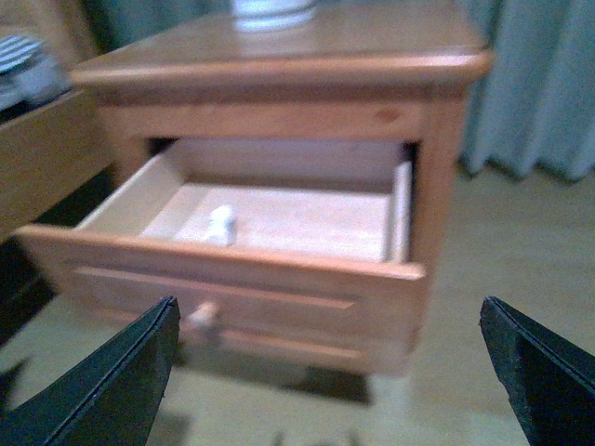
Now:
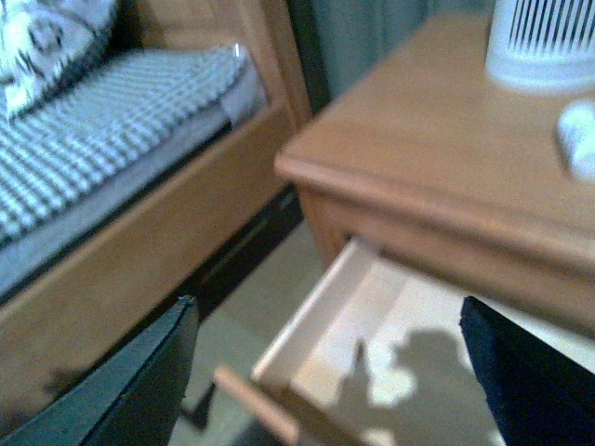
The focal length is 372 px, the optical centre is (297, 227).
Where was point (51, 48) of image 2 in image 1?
out of view
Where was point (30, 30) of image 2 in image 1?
out of view
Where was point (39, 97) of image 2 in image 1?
out of view
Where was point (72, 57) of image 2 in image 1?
out of view
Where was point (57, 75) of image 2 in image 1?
out of view
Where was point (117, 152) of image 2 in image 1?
out of view
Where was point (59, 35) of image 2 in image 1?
out of view
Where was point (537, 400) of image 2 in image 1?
on the gripper
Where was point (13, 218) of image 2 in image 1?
out of view
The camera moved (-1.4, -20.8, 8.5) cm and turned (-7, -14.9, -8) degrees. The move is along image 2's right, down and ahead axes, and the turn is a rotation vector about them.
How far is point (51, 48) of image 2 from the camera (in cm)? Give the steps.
Match in image 1: out of view, so can't triangulate
Depth by eye: about 70.7 cm
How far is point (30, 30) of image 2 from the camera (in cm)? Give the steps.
Match in image 1: out of view, so can't triangulate
Depth by eye: about 67.8 cm
